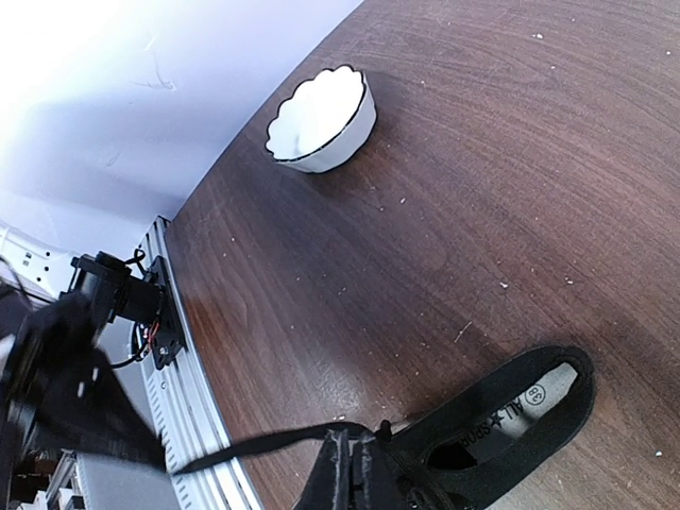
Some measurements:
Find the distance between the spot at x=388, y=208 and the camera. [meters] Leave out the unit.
0.324
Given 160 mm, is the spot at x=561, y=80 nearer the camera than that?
no
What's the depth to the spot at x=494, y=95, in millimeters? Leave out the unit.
302
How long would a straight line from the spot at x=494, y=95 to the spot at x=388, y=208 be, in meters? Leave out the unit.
0.153
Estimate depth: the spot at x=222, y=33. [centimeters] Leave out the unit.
49.3
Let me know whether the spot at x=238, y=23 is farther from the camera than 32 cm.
yes
